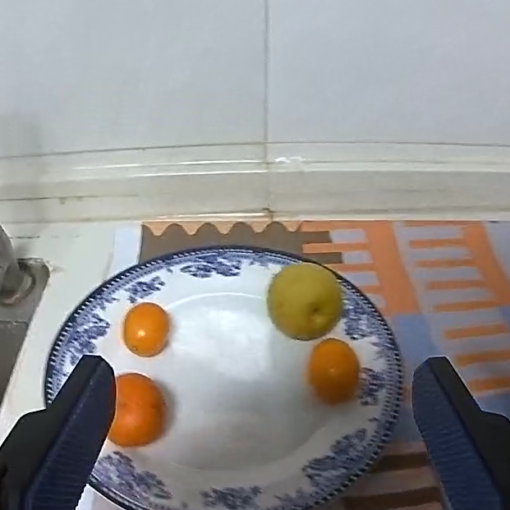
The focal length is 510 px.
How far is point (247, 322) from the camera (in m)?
0.339
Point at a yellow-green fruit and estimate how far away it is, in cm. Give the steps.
Pixel: (303, 291)
Endpoints: (305, 263), (305, 339)
Size in the image = 339 - 263 = 76 px
Physical size: about 4.8 cm
Depth = focal length * physical size / size in the image = 510 * 4.8 / 76 = 32.2 cm
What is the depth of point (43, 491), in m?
0.072
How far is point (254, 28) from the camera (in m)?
0.370
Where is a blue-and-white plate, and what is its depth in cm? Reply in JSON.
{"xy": [249, 451], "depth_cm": 26.0}
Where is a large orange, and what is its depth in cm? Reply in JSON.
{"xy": [139, 402], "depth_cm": 25.0}
